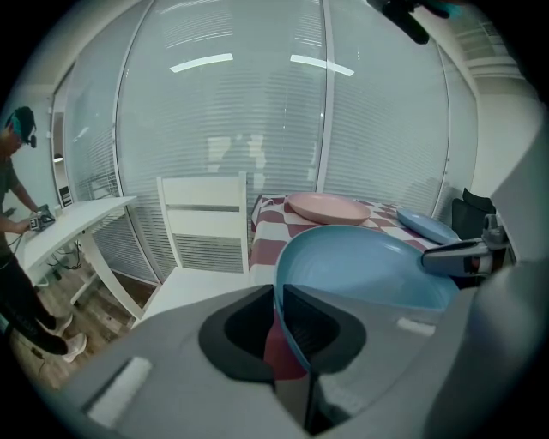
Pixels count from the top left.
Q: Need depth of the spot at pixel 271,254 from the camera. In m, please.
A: 0.184
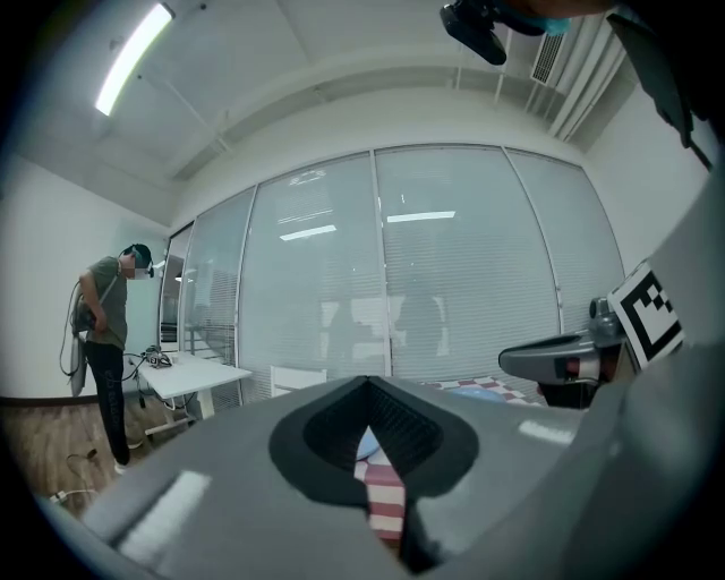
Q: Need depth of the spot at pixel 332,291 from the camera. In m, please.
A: 0.939
